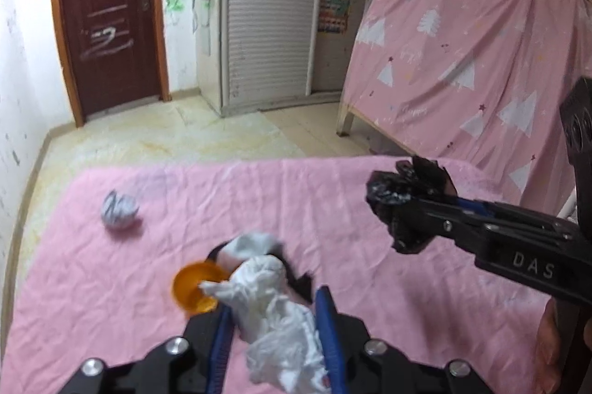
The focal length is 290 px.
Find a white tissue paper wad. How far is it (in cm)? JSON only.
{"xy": [285, 357], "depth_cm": 9.4}
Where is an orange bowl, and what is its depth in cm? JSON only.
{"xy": [187, 295], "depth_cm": 18.9}
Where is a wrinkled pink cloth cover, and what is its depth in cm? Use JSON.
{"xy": [95, 295], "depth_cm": 19.2}
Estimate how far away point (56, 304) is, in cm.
17.9
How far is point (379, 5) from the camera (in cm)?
122.8
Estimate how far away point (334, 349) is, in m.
0.08
